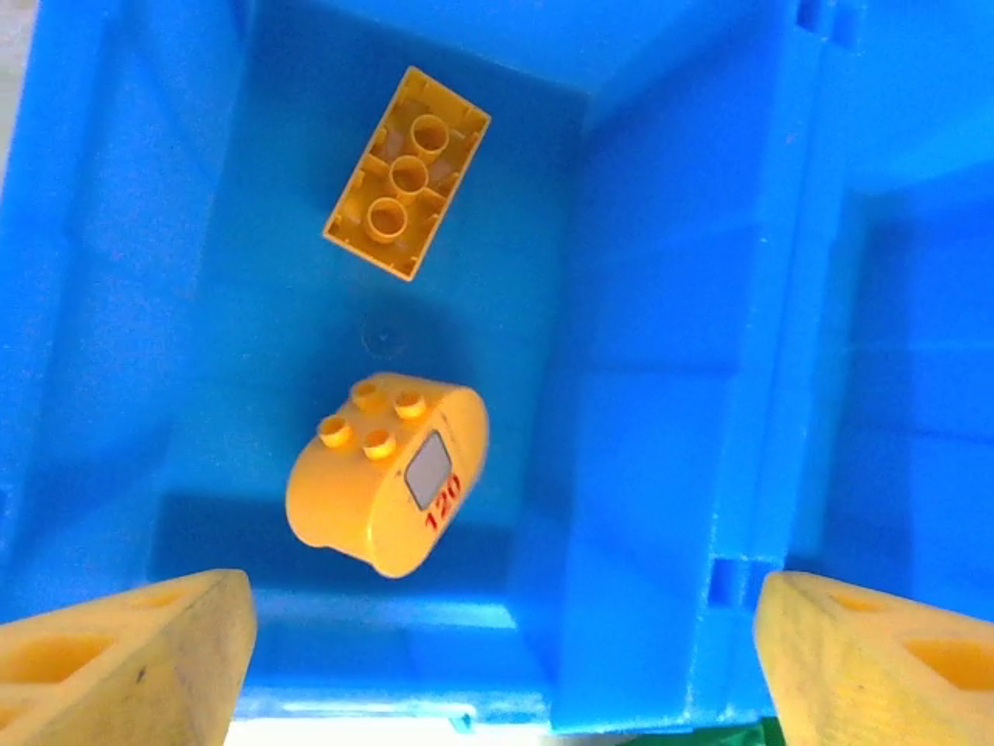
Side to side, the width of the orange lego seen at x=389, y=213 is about 3 cm.
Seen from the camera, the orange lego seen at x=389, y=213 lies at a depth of 20 cm.
